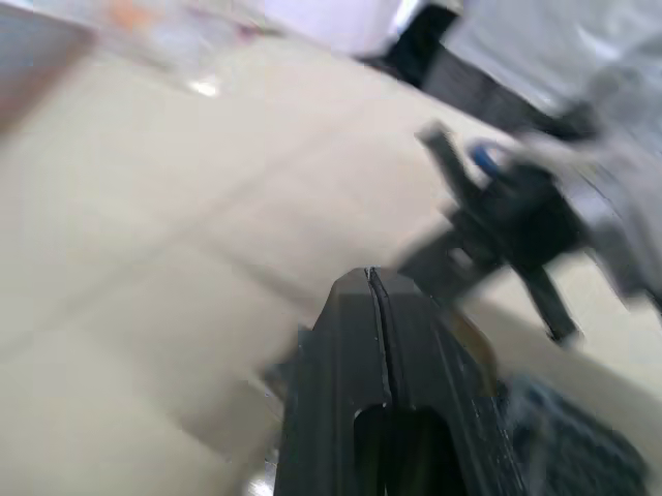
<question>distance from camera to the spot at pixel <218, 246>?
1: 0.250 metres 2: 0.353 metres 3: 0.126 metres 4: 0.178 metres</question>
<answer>1</answer>
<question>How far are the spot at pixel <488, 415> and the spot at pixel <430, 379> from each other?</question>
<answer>0.009 metres</answer>
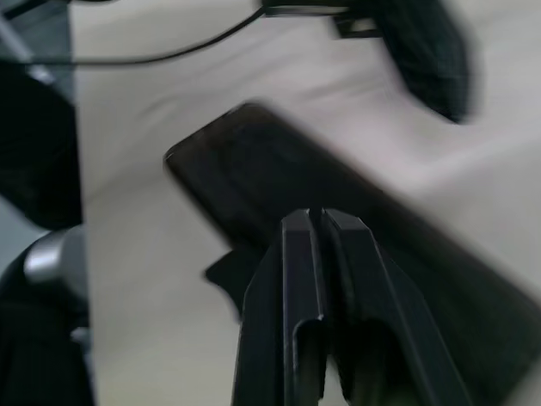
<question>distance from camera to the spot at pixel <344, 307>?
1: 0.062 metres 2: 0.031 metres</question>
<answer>1</answer>
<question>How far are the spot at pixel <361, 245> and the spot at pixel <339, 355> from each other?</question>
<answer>0.022 metres</answer>
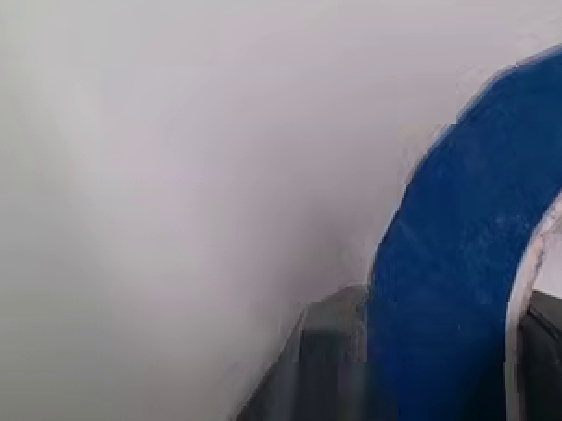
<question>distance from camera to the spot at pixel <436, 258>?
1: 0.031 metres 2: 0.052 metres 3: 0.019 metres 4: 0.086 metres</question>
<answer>4</answer>
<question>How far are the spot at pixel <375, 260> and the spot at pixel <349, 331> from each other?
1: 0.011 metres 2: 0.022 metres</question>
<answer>1</answer>
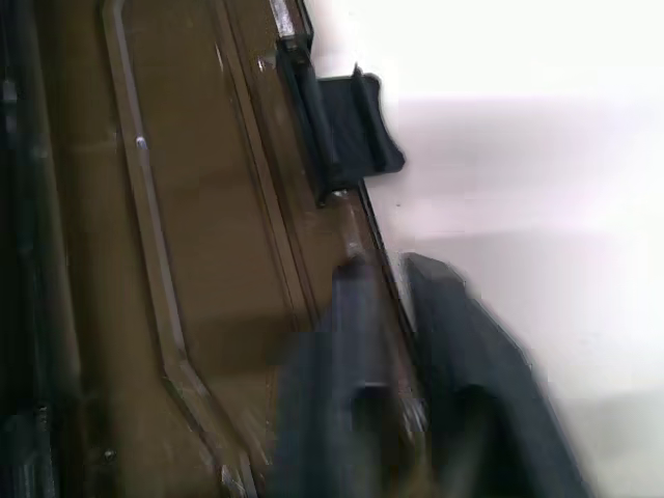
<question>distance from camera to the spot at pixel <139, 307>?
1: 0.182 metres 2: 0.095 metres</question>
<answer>2</answer>
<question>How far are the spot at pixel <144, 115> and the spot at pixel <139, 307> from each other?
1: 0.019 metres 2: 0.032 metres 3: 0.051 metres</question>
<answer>3</answer>
